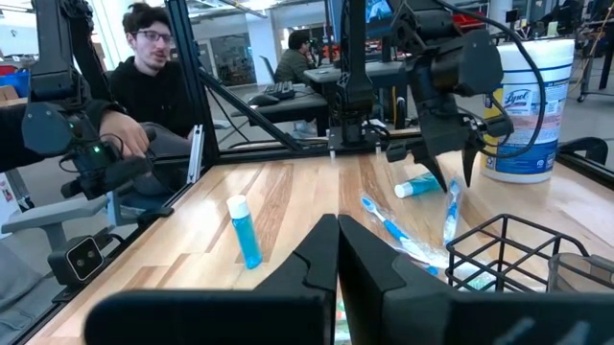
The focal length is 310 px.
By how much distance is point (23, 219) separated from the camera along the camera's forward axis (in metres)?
0.793

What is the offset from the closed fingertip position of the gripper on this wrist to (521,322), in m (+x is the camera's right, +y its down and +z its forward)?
(0.014, -0.001, -0.073)

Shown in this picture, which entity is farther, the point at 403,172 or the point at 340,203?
the point at 403,172

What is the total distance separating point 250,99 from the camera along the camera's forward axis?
1194 millimetres

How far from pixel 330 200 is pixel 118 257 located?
0.333m

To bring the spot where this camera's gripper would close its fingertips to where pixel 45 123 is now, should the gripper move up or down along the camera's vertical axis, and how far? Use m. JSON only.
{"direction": "up", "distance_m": 0.078}

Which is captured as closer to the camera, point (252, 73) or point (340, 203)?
point (340, 203)

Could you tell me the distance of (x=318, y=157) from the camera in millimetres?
751

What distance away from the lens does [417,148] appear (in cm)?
48.6

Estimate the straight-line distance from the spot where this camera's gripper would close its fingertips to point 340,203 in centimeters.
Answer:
41.7

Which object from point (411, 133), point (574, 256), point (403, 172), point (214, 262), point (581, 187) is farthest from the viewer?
point (411, 133)

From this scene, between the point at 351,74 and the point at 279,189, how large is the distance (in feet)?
0.957

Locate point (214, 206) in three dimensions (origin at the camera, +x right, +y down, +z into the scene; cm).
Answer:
(-16.9, 5.9, 56.9)

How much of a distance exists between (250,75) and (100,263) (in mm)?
4576

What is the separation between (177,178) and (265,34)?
166.14 inches

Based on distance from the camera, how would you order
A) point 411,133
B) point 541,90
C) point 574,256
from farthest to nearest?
point 411,133 → point 541,90 → point 574,256

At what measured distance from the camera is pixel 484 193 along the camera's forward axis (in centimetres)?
49.5

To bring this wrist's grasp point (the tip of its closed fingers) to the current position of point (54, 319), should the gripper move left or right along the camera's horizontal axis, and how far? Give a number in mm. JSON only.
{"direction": "left", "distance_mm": 292}

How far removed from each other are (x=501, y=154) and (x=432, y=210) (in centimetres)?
16.1

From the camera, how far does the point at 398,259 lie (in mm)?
72

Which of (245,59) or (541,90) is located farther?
(245,59)

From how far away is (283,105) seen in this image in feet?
3.803

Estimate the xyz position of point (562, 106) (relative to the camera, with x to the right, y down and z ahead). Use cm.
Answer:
(38.3, -10.1, 46.4)

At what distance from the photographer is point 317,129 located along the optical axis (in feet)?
3.991

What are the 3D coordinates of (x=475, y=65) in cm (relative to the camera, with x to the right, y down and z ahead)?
(20.7, -13.4, 38.3)

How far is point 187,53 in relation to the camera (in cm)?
69.9
